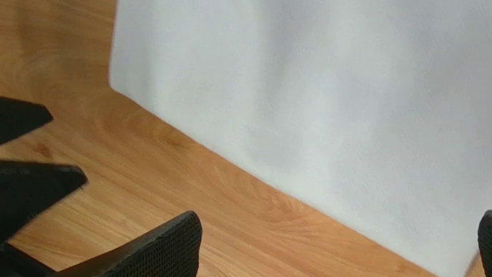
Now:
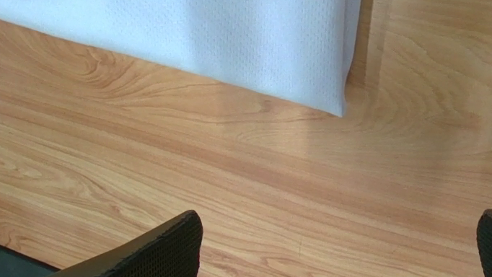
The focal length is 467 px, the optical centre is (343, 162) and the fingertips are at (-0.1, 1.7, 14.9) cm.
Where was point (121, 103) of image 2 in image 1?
[282, 235]
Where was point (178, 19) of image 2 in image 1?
[371, 208]
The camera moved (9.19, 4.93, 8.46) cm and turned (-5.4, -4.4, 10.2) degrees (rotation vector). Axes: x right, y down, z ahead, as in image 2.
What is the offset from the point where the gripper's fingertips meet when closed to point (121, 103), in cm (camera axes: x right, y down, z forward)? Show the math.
Match in image 1: (282, 235)
Lens distortion: small
With the camera's turn undone = (282, 235) rotated by (5.4, 4.4, -10.2) degrees = (328, 197)
Shift in x = 328 − 121 = 207 px
Pixels from centre = 328 − 343 = -15 px
Depth = (focal length × move right − pixels from centre × move ahead) ÷ shift = (467 × 9.19 − (-15) × 8.46) ÷ 207 = (4291.73 − (-126.9)) ÷ 207 = 4418.63 ÷ 207 = 21.3 cm
Right of the camera = (x − centre x) × depth ÷ focal length = (121 − 343) × 21.3 ÷ 467 = -10.1 cm
Down from the camera = (y − centre y) × depth ÷ focal length = (103 − 162) × 21.3 ÷ 467 = -2.7 cm
From the fingertips = (right, down, depth) − fingertips = (-10.1, -2.7, 21.3) − (-0.1, 1.7, 14.9) = (-10.0, -4.4, 6.4) cm
Between the fingers? no
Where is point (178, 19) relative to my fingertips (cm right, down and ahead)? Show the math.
Match in image 1: (371, 208)
Lens distortion: small
With the camera's turn undone = (371, 208) rotated by (5.4, 4.4, -10.2) degrees = (411, 155)
Shift in x = 411 − 178 = 233 px
Pixels from centre = 411 − 343 = 68 px
Depth = (focal length × move right − pixels from centre × move ahead) ÷ shift = (467 × 9.19 − 68 × 8.46) ÷ 233 = (4291.73 − 575.28) ÷ 233 = 3716.45 ÷ 233 = 16.0 cm
Right of the camera = (x − centre x) × depth ÷ focal length = (178 − 343) × 16.0 ÷ 467 = -5.7 cm
Down from the camera = (y − centre y) × depth ÷ focal length = (19 − 162) × 16.0 ÷ 467 = -4.9 cm
From the fingertips = (right, down, depth) − fingertips = (-5.7, -4.9, 16.0) − (-0.1, 1.7, 14.9) = (-5.6, -6.6, 1.1) cm
Between the fingers? no
